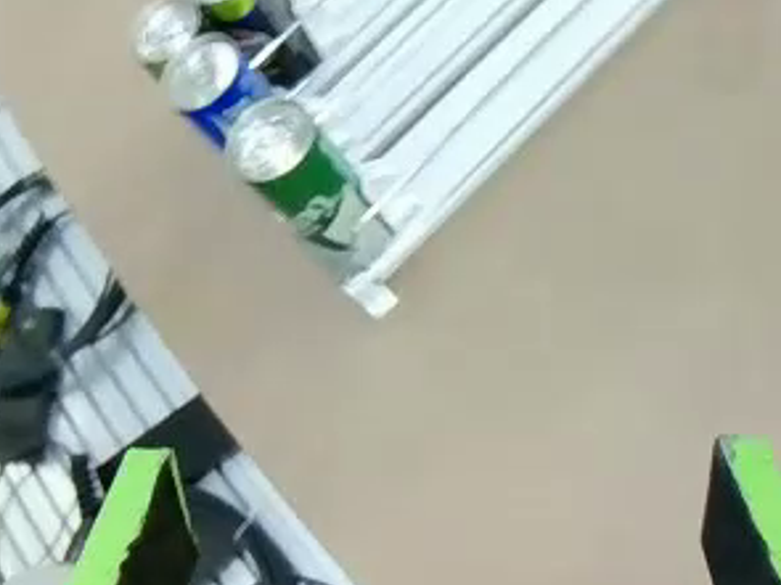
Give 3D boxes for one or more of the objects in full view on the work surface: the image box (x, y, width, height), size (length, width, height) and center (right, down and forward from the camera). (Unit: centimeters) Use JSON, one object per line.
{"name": "green soda can", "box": [225, 98, 164, 172], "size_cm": [5.3, 4.6, 14.4], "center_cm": [-3.6, -5.4, 56.9]}

